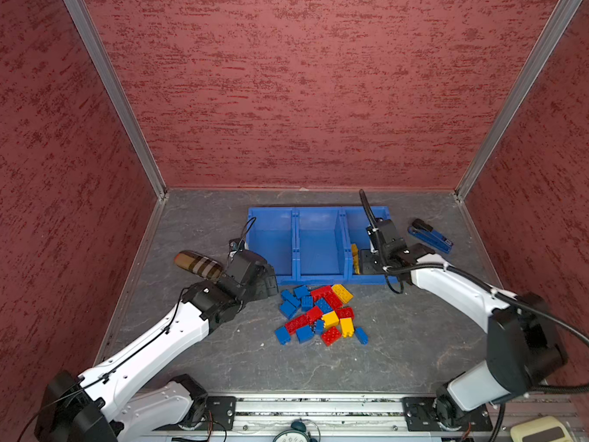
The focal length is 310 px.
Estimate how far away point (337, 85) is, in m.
0.93
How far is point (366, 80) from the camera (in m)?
0.92
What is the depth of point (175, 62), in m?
0.89
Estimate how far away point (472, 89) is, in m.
0.95
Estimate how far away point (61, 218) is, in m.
0.75
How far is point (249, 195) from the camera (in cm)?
123.4
